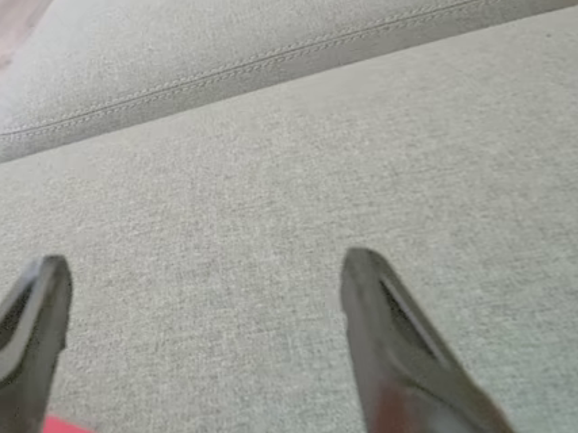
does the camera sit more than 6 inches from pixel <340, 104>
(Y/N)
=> Y
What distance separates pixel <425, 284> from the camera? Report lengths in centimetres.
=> Pixel <425, 284> sits about 21.0 centimetres away.
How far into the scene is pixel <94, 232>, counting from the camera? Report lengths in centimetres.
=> About 27.6 centimetres.
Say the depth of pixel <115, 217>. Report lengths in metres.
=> That's 0.285 metres.
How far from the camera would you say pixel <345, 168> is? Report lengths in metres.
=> I'd estimate 0.275 metres.
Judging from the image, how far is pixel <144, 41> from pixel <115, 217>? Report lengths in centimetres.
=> About 33.3 centimetres.
